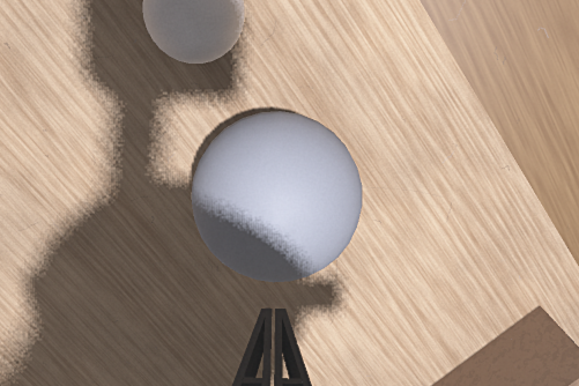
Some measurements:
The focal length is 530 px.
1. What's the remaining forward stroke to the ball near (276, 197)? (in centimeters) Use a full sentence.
Only counting the approach direction, the ball near (276, 197) is forward of the fingertip plane by 6.3cm.
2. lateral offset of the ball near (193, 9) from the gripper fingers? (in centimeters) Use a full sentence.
To line the gripper up with the ball near (193, 9), it needs to move 2.9cm to the left.
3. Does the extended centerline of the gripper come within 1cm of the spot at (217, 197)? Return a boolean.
False
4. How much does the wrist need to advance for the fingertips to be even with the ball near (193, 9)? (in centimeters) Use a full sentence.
Along the gripper's pointing direction, the ball near (193, 9) lies ahead of the fingertips by 9.3cm.
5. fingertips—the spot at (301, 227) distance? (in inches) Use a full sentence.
The distance separating the spot at (301, 227) from the fingertips is 2.4in.
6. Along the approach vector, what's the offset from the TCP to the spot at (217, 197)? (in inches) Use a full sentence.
The forward offset of the spot at (217, 197) from the gripper's fingertips along the tool axis is 2.7in.
